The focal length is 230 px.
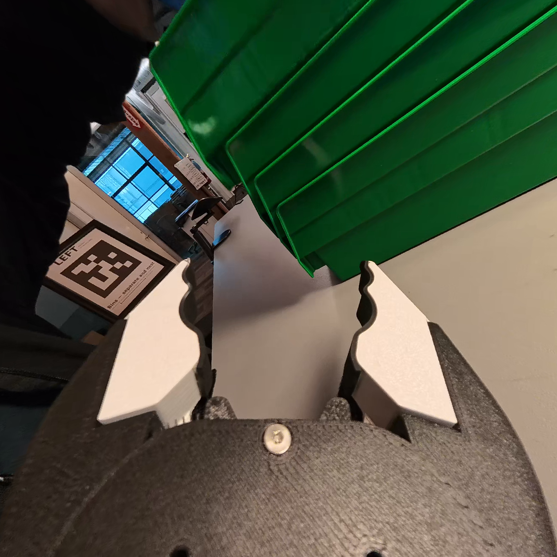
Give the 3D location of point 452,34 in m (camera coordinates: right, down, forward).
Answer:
(0.087, -0.122, 0.116)

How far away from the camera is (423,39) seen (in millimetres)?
117

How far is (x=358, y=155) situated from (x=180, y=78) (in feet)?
0.358

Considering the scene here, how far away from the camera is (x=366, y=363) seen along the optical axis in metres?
0.072

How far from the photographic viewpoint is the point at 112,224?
131.57 inches

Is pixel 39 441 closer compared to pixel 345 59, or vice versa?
pixel 39 441

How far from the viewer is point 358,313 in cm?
10.8

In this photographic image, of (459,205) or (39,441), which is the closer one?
(39,441)

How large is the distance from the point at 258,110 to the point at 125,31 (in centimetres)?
11.2

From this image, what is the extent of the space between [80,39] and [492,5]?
22.7 centimetres

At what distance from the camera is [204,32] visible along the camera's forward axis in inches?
4.40

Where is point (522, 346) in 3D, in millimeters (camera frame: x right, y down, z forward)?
(122, 34, 117)

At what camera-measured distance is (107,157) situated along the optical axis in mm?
4495

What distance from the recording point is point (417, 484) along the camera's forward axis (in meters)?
0.045

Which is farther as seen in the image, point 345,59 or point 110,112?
point 110,112

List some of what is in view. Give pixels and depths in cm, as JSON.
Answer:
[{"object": "framed marker card", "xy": [102, 268], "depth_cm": 71.6}, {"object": "top bin", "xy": [229, 69], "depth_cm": 12.1}, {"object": "grey table", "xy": [271, 331], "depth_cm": 24.9}]

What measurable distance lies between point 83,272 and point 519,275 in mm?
912

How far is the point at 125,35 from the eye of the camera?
154 mm
